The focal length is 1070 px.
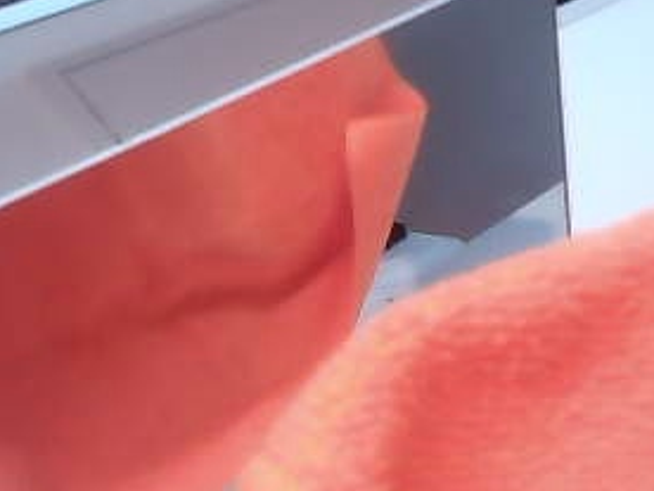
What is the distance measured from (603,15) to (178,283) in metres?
0.446

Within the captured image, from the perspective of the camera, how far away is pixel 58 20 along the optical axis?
1.889ft

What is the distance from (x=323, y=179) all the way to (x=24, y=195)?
63mm

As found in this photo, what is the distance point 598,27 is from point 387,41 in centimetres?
39.4

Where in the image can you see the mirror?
[484, 96]

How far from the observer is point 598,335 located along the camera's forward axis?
0.132 meters

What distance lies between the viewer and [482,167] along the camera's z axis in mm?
264

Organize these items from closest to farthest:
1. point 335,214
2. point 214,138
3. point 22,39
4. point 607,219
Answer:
point 214,138
point 335,214
point 607,219
point 22,39

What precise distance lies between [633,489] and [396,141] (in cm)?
12.4

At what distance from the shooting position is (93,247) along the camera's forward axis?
202 millimetres

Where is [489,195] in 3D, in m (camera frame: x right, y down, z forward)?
(0.041, -0.013, 0.271)

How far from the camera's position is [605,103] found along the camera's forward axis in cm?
54.8

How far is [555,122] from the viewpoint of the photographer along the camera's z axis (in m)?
0.277

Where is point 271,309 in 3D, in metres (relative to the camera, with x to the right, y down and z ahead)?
(-0.012, 0.014, 0.232)

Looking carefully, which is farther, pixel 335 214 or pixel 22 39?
pixel 22 39

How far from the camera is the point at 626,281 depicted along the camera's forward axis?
13.5cm

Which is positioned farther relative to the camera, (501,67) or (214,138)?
(501,67)

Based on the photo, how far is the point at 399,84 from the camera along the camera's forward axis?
235mm
